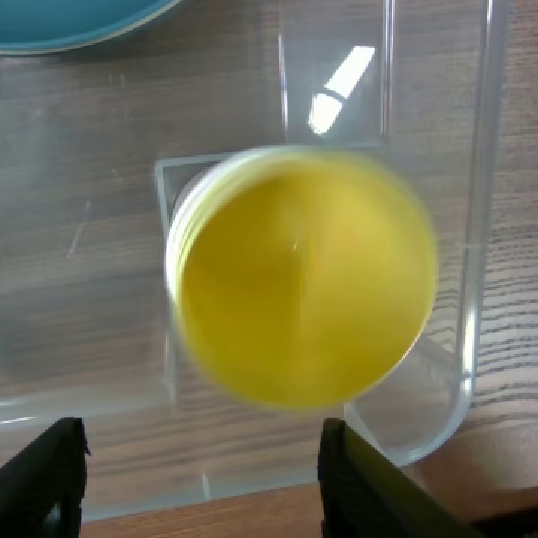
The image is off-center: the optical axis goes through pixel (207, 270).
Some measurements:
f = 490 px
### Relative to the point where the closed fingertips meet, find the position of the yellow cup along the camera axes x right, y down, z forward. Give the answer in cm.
(1.3, -4.4, 4.2)

